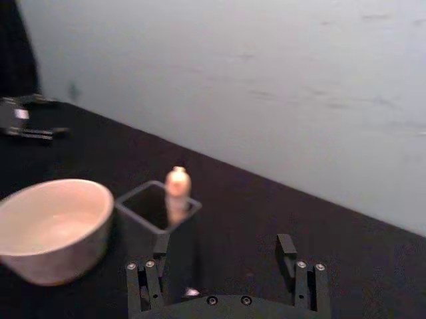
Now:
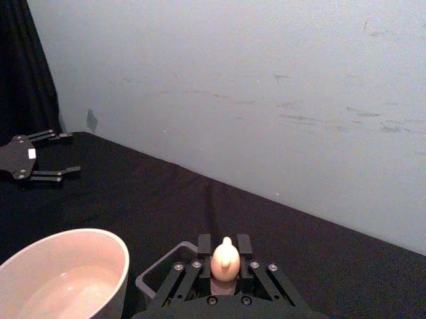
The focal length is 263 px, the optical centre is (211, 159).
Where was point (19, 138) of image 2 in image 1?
[10, 100]
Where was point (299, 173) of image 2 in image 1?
[263, 142]
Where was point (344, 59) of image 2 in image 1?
[302, 43]
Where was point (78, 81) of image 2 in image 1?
[60, 50]
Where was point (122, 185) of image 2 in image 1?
[105, 150]
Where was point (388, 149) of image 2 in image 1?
[333, 122]
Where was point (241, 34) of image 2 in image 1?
[217, 15]
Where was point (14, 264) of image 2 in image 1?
[13, 203]
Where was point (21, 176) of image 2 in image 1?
[12, 133]
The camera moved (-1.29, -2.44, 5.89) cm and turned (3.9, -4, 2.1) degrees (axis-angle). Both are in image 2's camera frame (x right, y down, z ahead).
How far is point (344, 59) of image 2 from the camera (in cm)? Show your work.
Same point in image 1: (302, 43)
Lens distortion: small
With the camera's turn undone = (302, 43) rotated by (-3.9, 4, -2.1) degrees = (316, 58)
Shift in x = 316 - 344 = -28 px
Pixels from centre = 316 - 211 = 105 px
Depth = (focal length × move right - pixels from centre × move ahead) / shift = (263 × (-1.29) - 105 × 5.89) / (-28) = (-339.27 - 618.45) / (-28) = -957.72 / (-28) = 34.2 cm
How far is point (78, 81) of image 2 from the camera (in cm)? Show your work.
Same point in image 1: (60, 50)
Lens distortion: small
With the camera's turn undone = (60, 50) rotated by (-3.9, 4, -2.1) degrees = (83, 79)
Shift in x = 83 - 78 = 5 px, too small to triangulate
Estimated depth ≈ 76.7 cm
